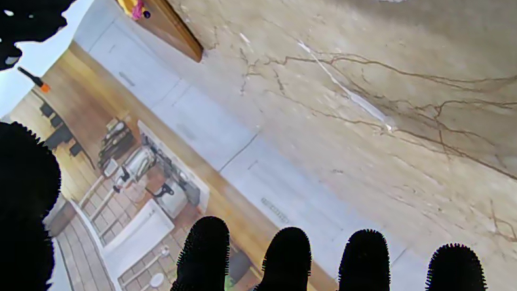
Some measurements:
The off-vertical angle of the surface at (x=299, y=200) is 2 deg.
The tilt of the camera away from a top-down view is 84 deg.
